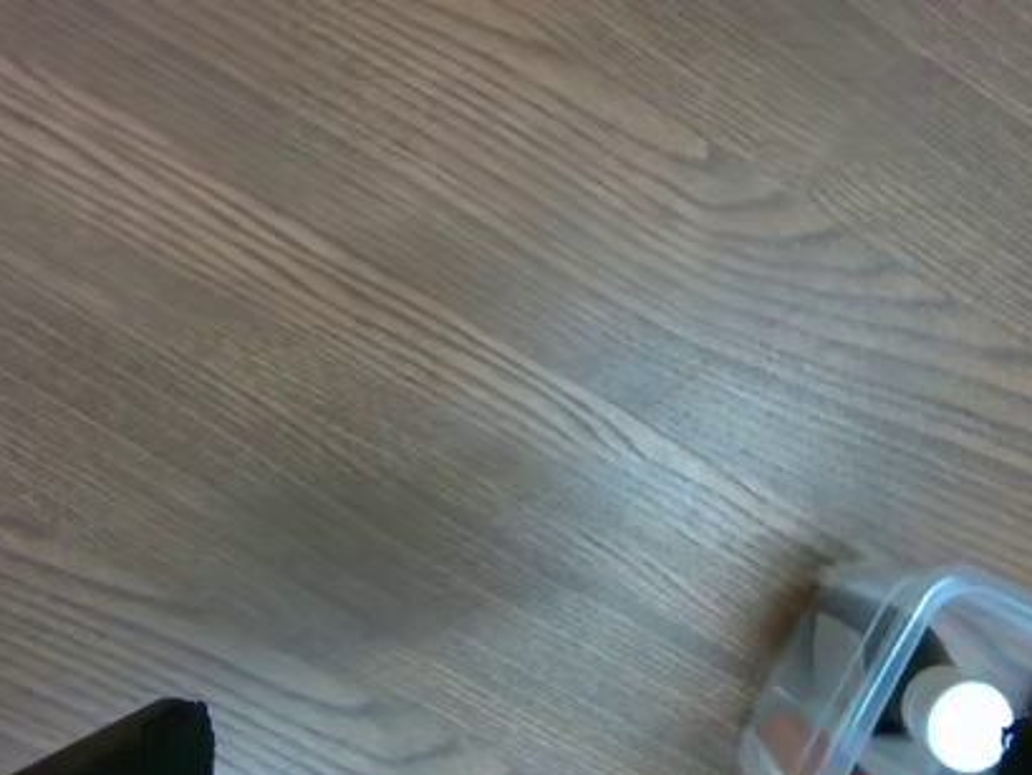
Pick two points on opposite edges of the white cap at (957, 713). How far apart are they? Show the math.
Real span ≈ 2.7 cm
Edges: (937, 758), (973, 680)
Span in pixels = √((973 − 937)² + (758 − 680)²) = 86 px
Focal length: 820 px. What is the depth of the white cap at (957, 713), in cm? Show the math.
Depth = focal length × real span ÷ span in pixels = 820 × 2.7 ÷ 86 = 25.7 cm
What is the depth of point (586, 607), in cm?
36.2
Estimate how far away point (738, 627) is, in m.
0.371
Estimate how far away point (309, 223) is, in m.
0.340
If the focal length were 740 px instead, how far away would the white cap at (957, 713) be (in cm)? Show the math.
Depth = focal length × real span ÷ span in pixels = 740 × 2.7 ÷ 86 = 23.2 cm
